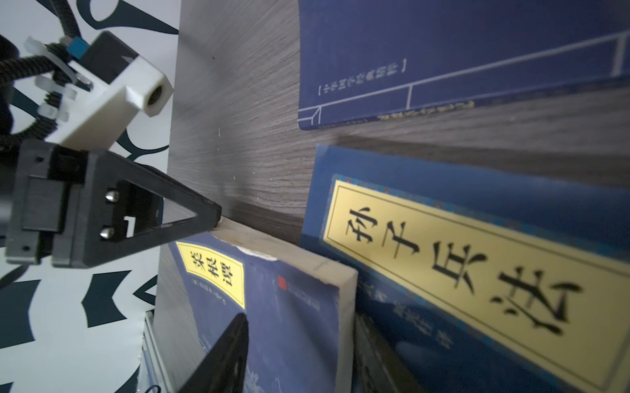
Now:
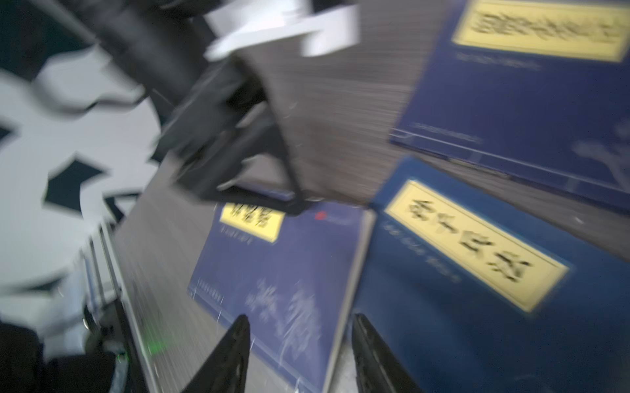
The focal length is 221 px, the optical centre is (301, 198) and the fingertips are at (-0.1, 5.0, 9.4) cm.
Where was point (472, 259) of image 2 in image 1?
[462, 296]
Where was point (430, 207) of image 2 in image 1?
[372, 216]
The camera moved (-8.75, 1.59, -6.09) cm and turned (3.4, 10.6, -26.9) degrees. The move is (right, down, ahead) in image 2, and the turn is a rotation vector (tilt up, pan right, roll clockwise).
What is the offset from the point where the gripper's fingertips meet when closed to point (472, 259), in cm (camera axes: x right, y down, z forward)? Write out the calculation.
Match in image 1: (462, 296)
Lens distortion: small
Corrected for the turn = (462, 296) rotated by (-3.4, -10.6, 26.9) degrees = (353, 353)
Disparity in x = 353 − 472 = -119 px
Pixels from centre = 353 − 301 = 52 px
Depth = (focal length × move right − pixels from centre × move ahead) / disparity = (221 × (-8.75) − 52 × (-6.09)) / (-119) = (-1933.75 − (-316.68)) / (-119) = -1617.07 / (-119) = 13.6 cm
Right of the camera ≈ 10.6 cm
Down from the camera ≈ 3.5 cm
From the fingertips = (right, down, depth) − fingertips = (10.6, 3.5, 13.6) − (-0.1, 5.0, 9.4) = (10.7, -1.5, 4.2) cm
Between the fingers? no
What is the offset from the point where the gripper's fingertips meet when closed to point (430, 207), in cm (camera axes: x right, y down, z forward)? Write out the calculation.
Match in image 1: (372, 216)
Lens distortion: small
Corrected for the turn = (372, 216) rotated by (-3.4, -10.6, 26.9) degrees = (313, 248)
Disparity in x = 313 − 430 = -117 px
Pixels from centre = 313 − 301 = 12 px
Depth = (focal length × move right − pixels from centre × move ahead) / disparity = (221 × (-8.75) − 12 × (-6.09)) / (-117) = (-1933.75 − (-73.08)) / (-117) = -1860.67 / (-117) = 15.9 cm
Right of the camera = (x − centre x) × depth / focal length = (430 − 301) × 15.9 / 221 = 9.3 cm
Down from the camera = (y − centre y) × depth / focal length = (207 − 198) × 15.9 / 221 = 0.6 cm
From the fingertips = (right, down, depth) − fingertips = (9.3, 0.6, 15.9) − (-0.1, 5.0, 9.4) = (9.4, -4.4, 6.5) cm
Between the fingers? no
